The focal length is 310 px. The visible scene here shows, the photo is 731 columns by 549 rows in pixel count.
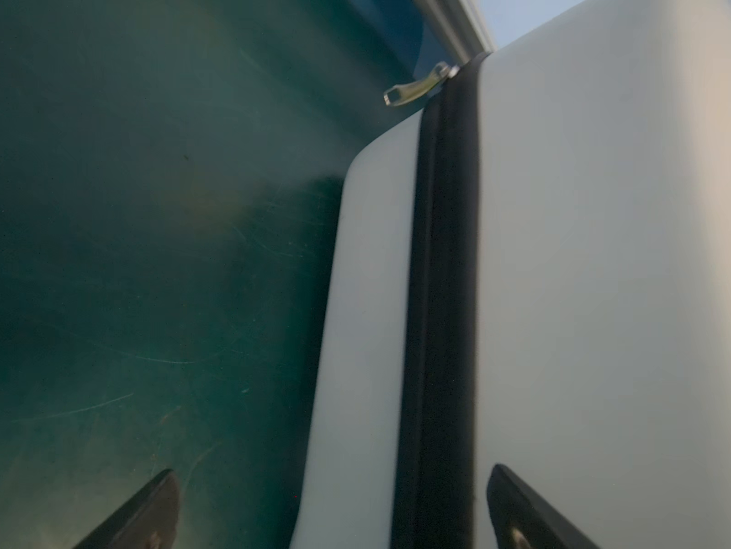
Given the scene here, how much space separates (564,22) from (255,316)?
0.20m

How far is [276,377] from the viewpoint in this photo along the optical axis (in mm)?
195

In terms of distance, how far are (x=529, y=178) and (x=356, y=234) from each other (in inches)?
3.98

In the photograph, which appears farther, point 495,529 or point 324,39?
point 324,39

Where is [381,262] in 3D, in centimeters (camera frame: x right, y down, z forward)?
(0.8, -0.5, 17.5)

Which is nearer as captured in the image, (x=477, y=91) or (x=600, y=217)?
(x=600, y=217)

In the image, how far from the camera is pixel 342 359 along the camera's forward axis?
174mm

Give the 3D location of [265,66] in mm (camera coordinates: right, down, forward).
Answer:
(-71, -135, 213)

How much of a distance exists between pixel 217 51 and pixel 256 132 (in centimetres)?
4.7

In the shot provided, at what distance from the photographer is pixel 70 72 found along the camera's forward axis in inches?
5.10

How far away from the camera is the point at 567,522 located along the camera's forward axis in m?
0.07

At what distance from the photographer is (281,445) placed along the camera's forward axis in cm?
19.3

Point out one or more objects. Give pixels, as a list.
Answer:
- black zipper band (442, 333)

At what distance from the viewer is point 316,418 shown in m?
0.18

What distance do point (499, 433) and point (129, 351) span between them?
165mm

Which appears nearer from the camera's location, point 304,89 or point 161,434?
point 161,434

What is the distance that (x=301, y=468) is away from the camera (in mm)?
203

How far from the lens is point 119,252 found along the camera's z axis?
0.448ft
